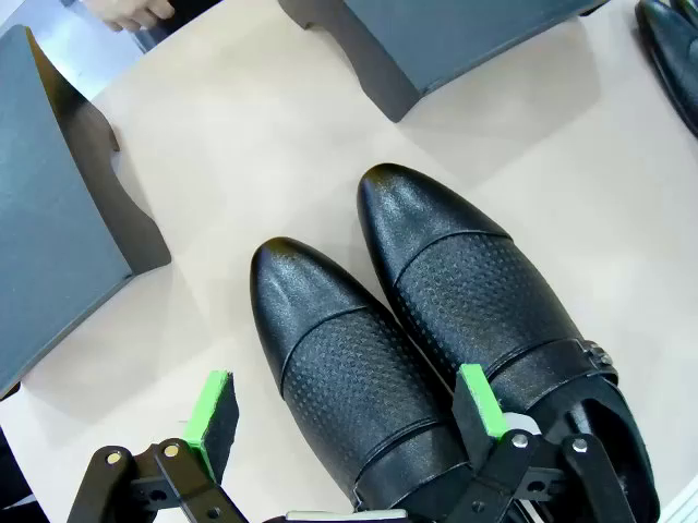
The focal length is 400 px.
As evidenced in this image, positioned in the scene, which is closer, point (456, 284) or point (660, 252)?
point (456, 284)

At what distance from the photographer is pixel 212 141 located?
0.283m

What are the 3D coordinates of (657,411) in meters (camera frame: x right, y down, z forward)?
(0.236, 0.110, 0.221)

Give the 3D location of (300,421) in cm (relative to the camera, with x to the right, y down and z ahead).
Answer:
(-2.7, 8.7, 21.2)

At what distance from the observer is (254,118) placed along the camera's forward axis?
281 millimetres

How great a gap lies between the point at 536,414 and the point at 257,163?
0.781ft

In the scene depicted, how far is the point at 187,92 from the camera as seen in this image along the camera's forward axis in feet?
0.959

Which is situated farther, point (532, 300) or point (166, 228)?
point (166, 228)

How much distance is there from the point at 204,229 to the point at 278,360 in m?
0.116

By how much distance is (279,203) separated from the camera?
27.0 centimetres

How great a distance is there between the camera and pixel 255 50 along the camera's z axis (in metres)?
0.291

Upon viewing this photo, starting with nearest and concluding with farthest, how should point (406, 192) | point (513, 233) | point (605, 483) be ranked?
1. point (605, 483)
2. point (406, 192)
3. point (513, 233)

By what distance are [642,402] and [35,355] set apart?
437 mm

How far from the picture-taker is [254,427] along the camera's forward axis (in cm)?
25.2

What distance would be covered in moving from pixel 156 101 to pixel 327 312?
24.3 centimetres

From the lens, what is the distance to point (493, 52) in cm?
20.8

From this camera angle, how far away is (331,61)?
28.2 cm

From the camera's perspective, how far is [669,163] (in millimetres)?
244

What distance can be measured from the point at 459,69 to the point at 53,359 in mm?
387

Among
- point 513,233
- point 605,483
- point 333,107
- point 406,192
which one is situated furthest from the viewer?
point 333,107

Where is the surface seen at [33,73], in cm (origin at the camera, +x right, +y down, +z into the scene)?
(-22.7, -14.0, 19.3)

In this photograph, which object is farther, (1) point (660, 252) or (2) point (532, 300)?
(1) point (660, 252)

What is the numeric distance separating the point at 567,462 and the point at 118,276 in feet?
0.775
